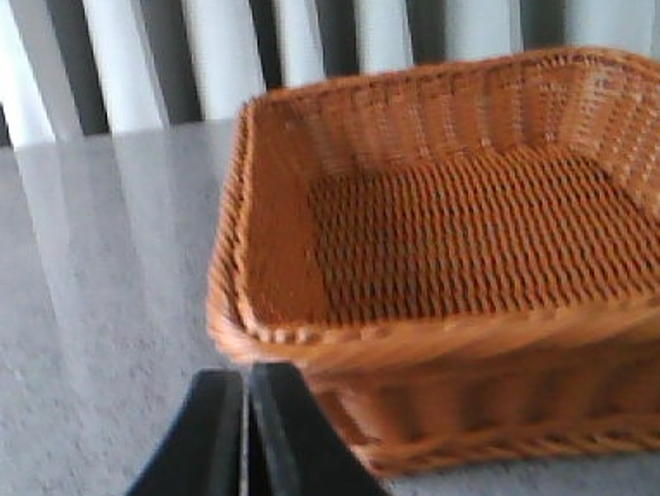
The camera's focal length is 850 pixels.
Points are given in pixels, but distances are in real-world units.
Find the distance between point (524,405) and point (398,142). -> Somewhere around 28.2 cm.
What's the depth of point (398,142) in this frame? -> About 55.5 cm from the camera.
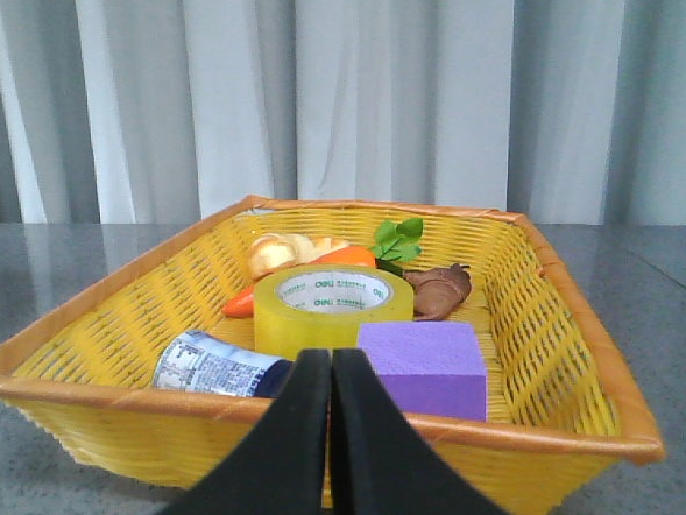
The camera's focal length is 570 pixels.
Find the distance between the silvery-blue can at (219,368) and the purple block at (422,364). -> Somewhere around 10.2 cm.
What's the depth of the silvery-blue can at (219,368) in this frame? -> About 29.0 cm from the camera.
